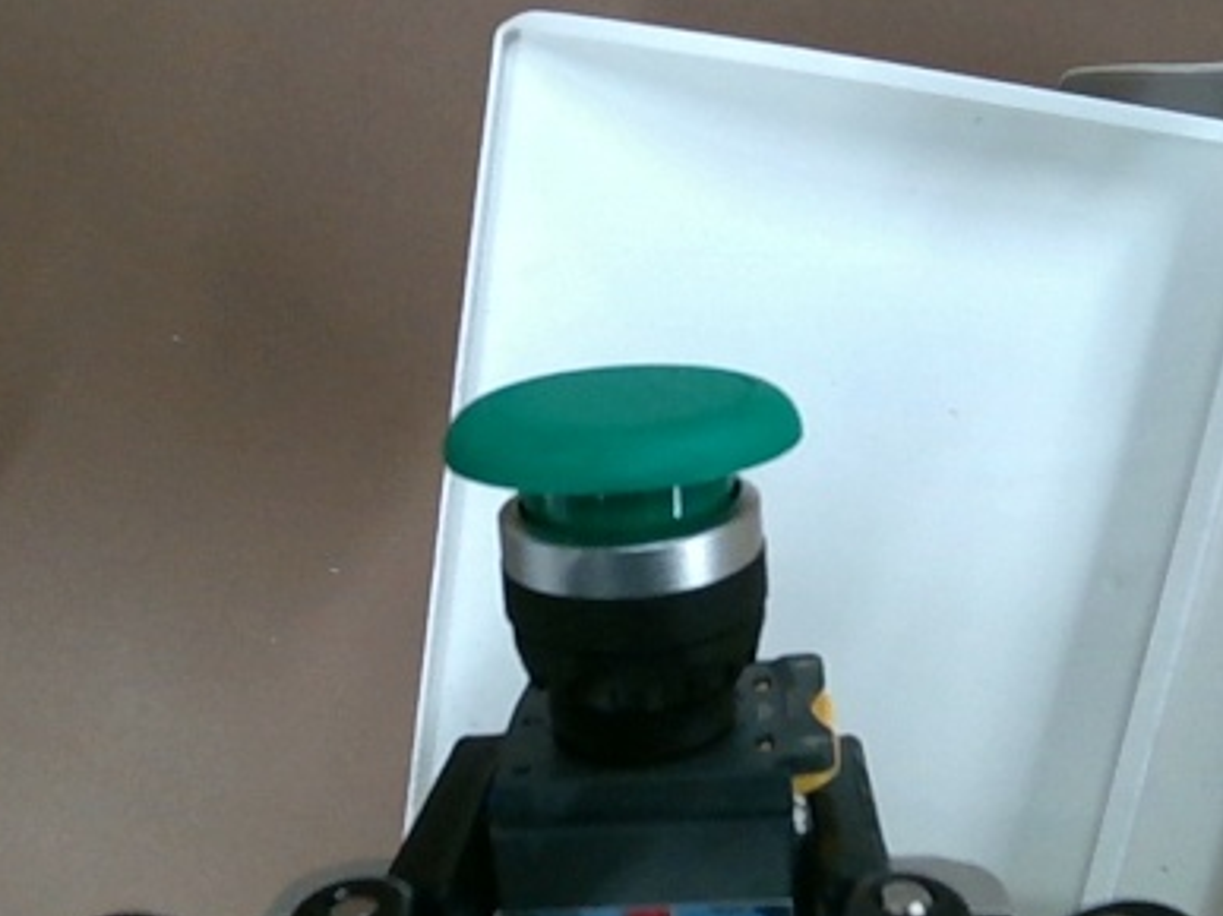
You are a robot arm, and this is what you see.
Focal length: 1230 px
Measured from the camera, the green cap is 12.7 cm away.
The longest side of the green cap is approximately 3.7 cm.
